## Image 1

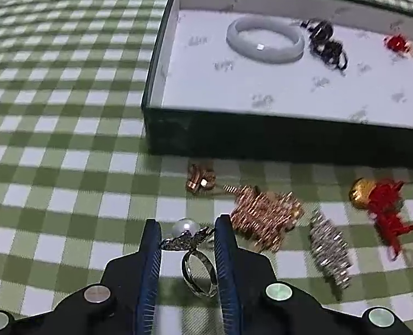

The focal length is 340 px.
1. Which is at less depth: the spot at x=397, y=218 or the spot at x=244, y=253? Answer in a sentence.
When the spot at x=397, y=218 and the spot at x=244, y=253 are compared by distance to the camera, the closer is the spot at x=244, y=253.
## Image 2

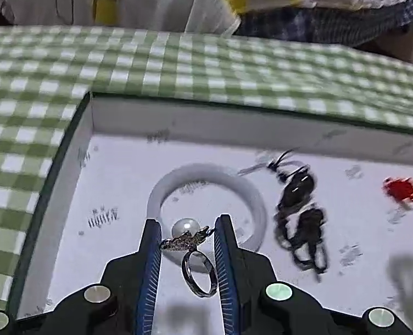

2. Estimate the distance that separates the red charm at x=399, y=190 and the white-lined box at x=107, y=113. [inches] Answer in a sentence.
The vector from the red charm at x=399, y=190 to the white-lined box at x=107, y=113 has a length of 9 inches.
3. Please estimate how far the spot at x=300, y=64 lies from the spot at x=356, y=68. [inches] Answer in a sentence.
The distance from the spot at x=300, y=64 to the spot at x=356, y=68 is 4 inches.
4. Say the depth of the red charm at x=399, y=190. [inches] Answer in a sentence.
The photo places the red charm at x=399, y=190 at a depth of 9 inches.
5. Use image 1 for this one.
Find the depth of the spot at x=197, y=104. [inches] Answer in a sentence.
The photo places the spot at x=197, y=104 at a depth of 9 inches.
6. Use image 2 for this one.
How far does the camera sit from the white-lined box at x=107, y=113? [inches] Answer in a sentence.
By my estimate, the white-lined box at x=107, y=113 is 9 inches from the camera.
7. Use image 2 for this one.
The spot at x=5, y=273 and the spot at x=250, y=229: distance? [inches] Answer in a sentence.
The distance from the spot at x=5, y=273 to the spot at x=250, y=229 is 6 inches.
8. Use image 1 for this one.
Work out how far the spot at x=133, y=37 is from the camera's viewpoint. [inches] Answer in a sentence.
The spot at x=133, y=37 sits 11 inches from the camera.
